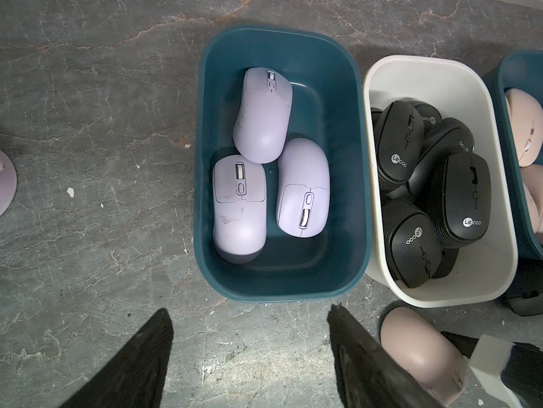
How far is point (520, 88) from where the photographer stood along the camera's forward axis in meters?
0.364

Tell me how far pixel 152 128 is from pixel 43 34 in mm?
158

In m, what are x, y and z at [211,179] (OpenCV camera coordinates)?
(-0.066, -0.026, 0.244)

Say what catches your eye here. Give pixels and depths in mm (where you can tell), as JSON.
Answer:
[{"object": "black mouse", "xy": [536, 293]}, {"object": "white box", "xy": [437, 71], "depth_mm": 282}]

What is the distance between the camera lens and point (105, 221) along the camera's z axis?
9.06 inches

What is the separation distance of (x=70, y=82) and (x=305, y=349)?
1.273 feet

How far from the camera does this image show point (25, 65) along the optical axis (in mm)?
223

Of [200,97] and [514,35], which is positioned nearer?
[200,97]

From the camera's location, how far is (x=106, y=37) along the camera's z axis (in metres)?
0.246

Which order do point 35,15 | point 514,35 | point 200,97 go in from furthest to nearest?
point 514,35, point 35,15, point 200,97

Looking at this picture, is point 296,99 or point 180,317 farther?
point 296,99

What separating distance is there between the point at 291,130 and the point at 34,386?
0.361 metres

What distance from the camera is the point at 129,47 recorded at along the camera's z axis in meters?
0.251

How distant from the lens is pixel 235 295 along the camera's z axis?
192 millimetres

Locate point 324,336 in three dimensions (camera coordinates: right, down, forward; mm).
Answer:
(59, 143, 276)

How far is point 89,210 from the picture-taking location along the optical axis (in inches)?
8.95

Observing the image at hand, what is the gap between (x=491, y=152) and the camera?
11.04 inches

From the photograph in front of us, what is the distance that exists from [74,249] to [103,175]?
0.251ft
